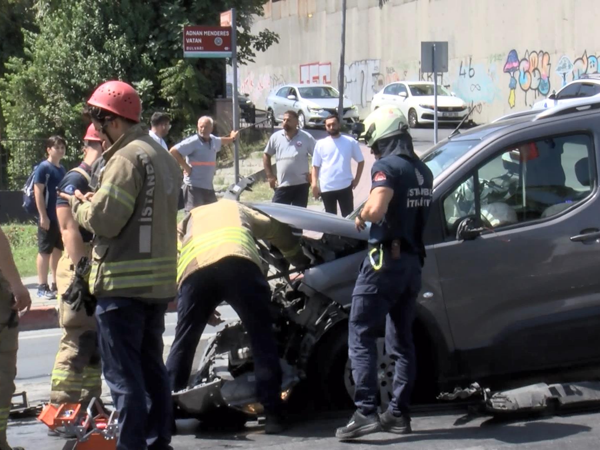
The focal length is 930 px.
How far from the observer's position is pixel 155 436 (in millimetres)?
4557

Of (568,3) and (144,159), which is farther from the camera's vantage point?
(568,3)

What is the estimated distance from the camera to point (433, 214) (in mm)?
5299

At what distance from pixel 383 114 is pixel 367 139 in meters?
0.17

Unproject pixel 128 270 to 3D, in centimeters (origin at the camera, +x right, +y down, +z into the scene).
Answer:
(-78, 21, 428)

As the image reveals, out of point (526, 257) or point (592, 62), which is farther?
point (592, 62)

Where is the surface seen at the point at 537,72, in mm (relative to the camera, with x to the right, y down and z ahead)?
(8356, -5365, 32461)

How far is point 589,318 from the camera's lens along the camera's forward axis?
5220 mm

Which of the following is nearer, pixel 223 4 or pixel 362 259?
pixel 362 259

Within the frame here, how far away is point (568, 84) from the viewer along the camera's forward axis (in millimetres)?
24068

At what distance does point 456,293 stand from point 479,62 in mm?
31444

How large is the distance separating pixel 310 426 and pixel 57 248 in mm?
5550

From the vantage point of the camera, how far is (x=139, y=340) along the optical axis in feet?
14.4

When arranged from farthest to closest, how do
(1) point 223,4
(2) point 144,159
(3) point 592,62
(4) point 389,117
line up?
1. (3) point 592,62
2. (1) point 223,4
3. (4) point 389,117
4. (2) point 144,159

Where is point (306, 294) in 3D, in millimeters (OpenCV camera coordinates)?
(38, 401, 5370)

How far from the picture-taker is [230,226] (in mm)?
5213

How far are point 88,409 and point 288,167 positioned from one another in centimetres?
588

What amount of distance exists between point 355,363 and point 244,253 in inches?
33.2

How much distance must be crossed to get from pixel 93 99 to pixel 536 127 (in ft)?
8.33

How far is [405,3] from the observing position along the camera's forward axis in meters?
39.3

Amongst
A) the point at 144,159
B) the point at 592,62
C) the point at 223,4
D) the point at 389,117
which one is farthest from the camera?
the point at 592,62

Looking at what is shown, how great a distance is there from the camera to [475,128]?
6.04 metres

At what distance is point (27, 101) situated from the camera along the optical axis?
71.3 ft
